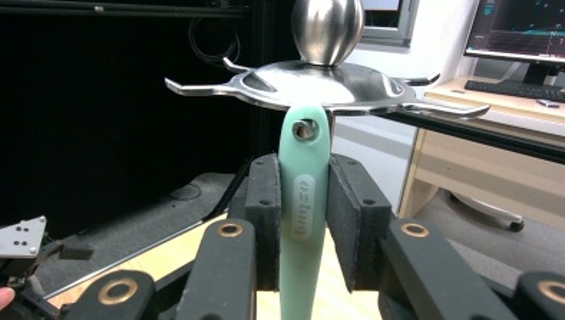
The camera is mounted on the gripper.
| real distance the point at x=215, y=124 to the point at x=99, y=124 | 0.64 m |
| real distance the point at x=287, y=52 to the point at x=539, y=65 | 1.16 m |
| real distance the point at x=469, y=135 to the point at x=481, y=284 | 1.09 m |
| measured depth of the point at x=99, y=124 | 1.36 m |
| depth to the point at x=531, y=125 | 1.12 m |
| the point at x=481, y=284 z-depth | 0.05 m |
